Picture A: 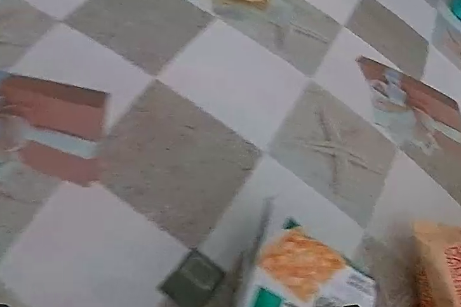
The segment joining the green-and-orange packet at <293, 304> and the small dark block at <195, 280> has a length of 0.04m.
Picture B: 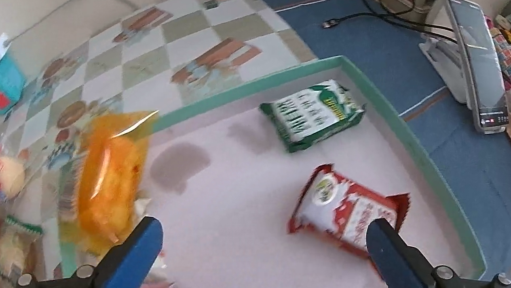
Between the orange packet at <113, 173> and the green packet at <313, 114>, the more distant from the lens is the green packet.
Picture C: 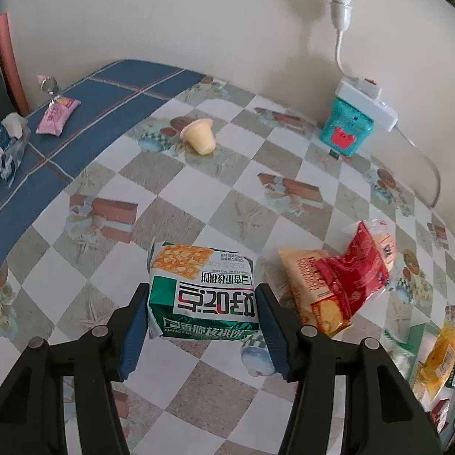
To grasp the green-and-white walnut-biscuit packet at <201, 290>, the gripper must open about 0.05m.
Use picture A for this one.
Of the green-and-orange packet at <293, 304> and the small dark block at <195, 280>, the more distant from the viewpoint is the small dark block.
